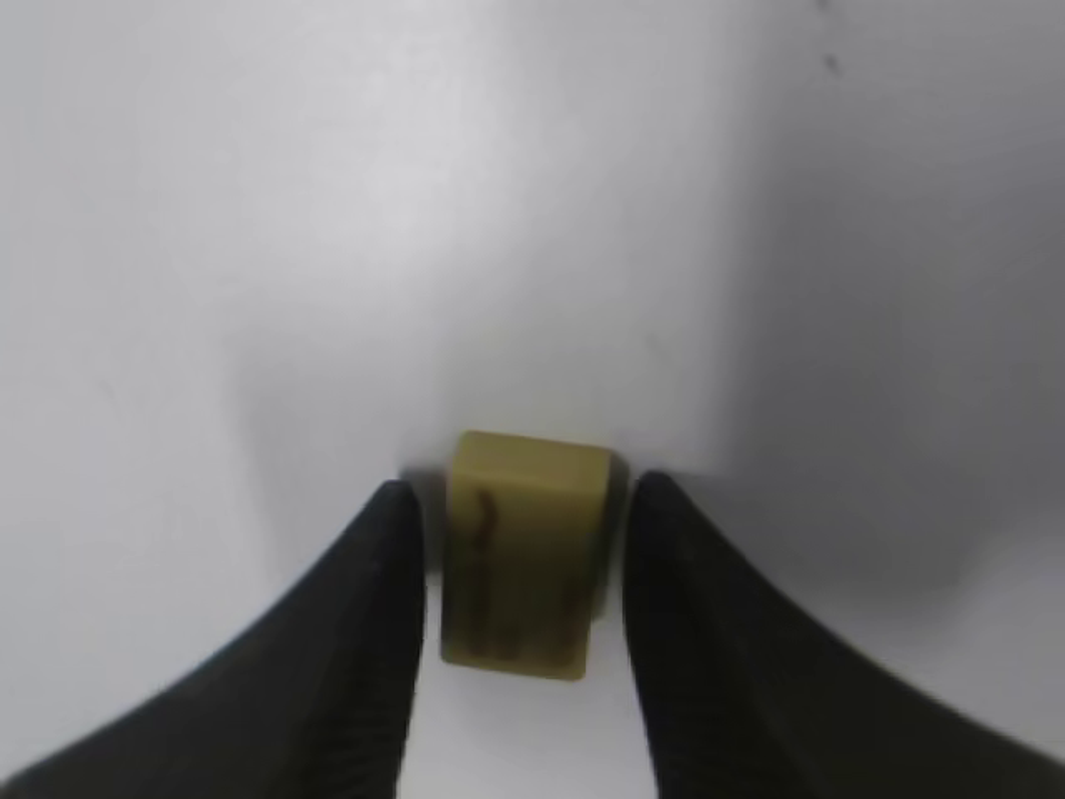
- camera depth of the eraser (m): 0.105
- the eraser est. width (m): 0.020
